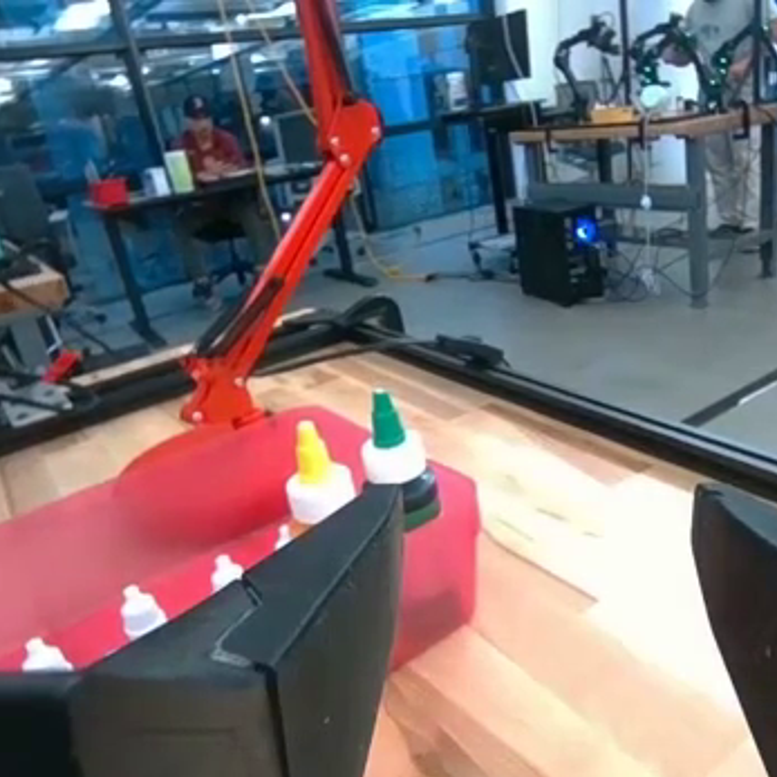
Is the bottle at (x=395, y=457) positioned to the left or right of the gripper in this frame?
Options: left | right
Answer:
left
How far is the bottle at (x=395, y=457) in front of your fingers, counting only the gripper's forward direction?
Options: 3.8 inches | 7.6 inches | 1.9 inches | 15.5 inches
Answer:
7.6 inches
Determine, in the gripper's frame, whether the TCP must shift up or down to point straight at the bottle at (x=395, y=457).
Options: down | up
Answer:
down
